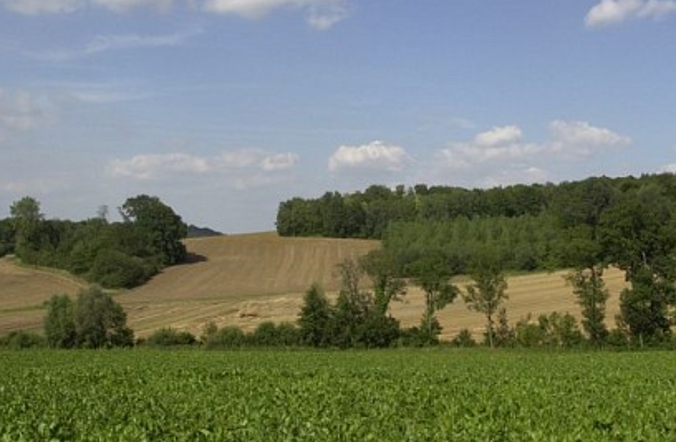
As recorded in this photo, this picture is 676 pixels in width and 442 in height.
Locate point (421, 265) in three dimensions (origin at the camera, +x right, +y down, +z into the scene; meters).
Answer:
(7.58, 4.07, 66.94)

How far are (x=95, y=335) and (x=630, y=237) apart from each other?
1778 inches

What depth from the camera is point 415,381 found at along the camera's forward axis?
26.0 m

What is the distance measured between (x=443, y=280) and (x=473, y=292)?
18.3 ft

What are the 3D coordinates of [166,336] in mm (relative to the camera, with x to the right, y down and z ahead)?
(-14562, 9993, 65487)

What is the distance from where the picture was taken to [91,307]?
65303mm

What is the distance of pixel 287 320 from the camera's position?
2847 inches

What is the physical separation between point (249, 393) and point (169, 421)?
20.8 feet

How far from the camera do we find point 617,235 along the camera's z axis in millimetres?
59357

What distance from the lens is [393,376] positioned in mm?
29062

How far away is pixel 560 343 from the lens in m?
57.9

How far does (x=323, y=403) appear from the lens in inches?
775

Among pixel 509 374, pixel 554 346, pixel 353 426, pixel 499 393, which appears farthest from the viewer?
pixel 554 346

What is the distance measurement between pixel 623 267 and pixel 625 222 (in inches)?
144

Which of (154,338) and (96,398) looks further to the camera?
(154,338)

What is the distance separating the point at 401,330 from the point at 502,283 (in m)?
9.80

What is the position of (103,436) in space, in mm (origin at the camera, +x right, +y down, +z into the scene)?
(-4111, 3815, 13575)

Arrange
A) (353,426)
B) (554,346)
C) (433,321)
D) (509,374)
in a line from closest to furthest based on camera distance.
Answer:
(353,426)
(509,374)
(554,346)
(433,321)

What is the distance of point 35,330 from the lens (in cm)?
7201

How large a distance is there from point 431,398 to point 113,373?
16638mm

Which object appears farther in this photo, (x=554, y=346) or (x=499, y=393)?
(x=554, y=346)

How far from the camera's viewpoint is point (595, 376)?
27437 mm

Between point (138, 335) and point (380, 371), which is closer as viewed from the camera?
point (380, 371)
